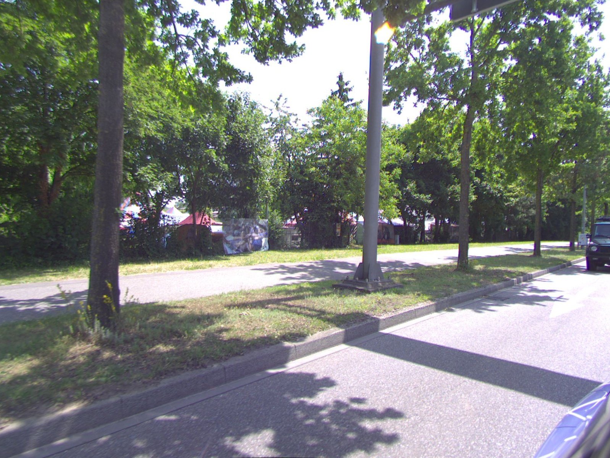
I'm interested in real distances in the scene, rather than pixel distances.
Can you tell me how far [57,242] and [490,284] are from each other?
40.5ft

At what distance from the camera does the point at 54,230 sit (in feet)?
36.9

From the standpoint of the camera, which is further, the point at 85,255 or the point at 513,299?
the point at 85,255

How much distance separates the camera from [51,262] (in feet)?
36.7

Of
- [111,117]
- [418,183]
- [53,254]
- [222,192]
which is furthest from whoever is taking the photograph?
[418,183]

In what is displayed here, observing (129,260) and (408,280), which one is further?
(129,260)

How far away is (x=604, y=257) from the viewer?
49.2 feet

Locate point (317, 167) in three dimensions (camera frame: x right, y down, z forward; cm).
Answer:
(82, -416, 2688)

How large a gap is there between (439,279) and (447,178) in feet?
84.2

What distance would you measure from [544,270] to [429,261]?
372 centimetres

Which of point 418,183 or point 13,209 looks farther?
point 418,183

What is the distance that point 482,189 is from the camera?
118 ft

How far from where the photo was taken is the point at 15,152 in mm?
10841

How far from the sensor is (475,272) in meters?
11.7

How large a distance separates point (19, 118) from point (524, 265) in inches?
636

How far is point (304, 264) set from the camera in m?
12.1

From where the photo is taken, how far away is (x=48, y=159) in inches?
573

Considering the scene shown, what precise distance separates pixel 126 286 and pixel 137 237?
24.5 feet

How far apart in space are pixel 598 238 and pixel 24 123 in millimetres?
20007

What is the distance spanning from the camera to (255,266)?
1112 centimetres

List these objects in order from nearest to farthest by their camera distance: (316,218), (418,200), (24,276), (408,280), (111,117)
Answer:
(111,117) < (24,276) < (408,280) < (316,218) < (418,200)

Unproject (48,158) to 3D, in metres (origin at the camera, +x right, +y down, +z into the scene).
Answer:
(-10.35, -2.75, 14.53)

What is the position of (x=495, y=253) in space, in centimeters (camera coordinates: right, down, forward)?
(949, 119, 1974)
